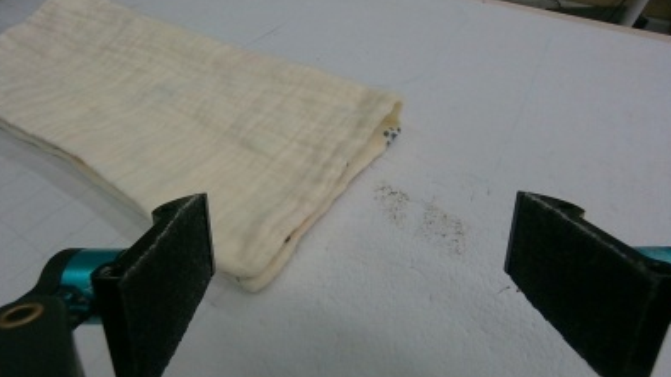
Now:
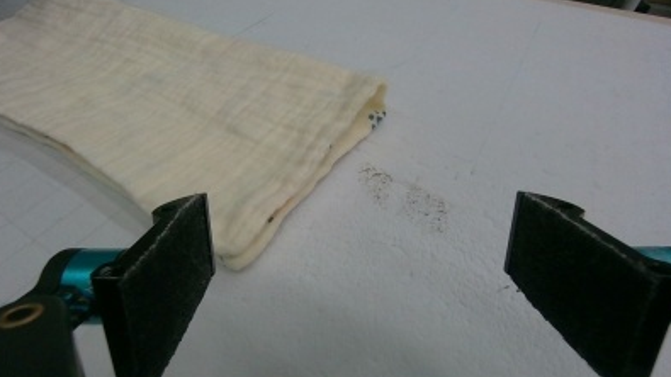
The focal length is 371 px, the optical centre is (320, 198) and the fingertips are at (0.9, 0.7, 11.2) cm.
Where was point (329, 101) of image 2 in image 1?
[344, 117]
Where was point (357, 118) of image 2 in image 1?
[373, 135]
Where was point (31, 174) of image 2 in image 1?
[41, 186]
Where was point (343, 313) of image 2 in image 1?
[363, 338]
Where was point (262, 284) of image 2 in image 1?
[279, 306]
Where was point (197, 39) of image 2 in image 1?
[209, 50]
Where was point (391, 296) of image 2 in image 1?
[411, 321]
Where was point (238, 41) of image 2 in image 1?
[251, 53]
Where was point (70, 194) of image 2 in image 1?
[81, 208]
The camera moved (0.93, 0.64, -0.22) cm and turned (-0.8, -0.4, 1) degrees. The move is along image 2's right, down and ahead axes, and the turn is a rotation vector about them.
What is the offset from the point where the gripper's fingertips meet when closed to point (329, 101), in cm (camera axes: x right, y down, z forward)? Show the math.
In image 1: (344, 117)
Lens distortion: small
Corrected for the turn = (344, 117) rotated by (0.8, 0.4, -1) degrees = (345, 111)
Shift in x = 345 - 329 = 16 px
Pixels from centre = 345 - 320 = 25 px
Depth = (focal length × move right - pixels from centre × move ahead) / shift = (371 × 0.93 - 25 × (-0.22)) / 16 = (345.03 - (-5.5)) / 16 = 350.53 / 16 = 21.9 cm
Right of the camera = (x - centre x) × depth / focal length = (329 - 320) × 21.9 / 371 = 0.5 cm
Down from the camera = (y - centre y) × depth / focal length = (101 - 198) × 21.9 / 371 = -5.7 cm
Offset = (right, down, depth) - fingertips = (0.5, -5.7, 21.9) - (0.9, 0.7, 11.2) = (-0.4, -6.4, 10.7) cm
Is that point where the fingertips would close? no
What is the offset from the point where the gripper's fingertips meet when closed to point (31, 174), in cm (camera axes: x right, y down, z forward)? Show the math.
In image 1: (41, 186)
Lens distortion: small
Corrected for the turn = (41, 186) rotated by (0.8, 0.4, -1) degrees = (45, 186)
Shift in x = 45 - 31 = 14 px
Pixels from centre = 45 - 320 = -275 px
Depth = (focal length × move right - pixels from centre × move ahead) / shift = (371 × 0.93 - (-275) × (-0.22)) / 14 = (345.03 - 60.5) / 14 = 284.53 / 14 = 20.3 cm
Right of the camera ≈ -16.0 cm
Down from the camera ≈ -1.3 cm
Offset = (right, down, depth) - fingertips = (-16.0, -1.3, 20.3) - (0.9, 0.7, 11.2) = (-16.9, -2.0, 9.1) cm
Is that point where the fingertips would close? no
